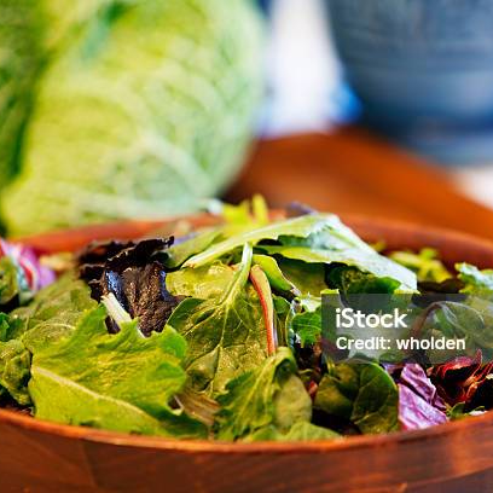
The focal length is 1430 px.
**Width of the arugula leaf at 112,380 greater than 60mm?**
nope

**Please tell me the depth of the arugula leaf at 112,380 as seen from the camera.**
Depth: 498mm.

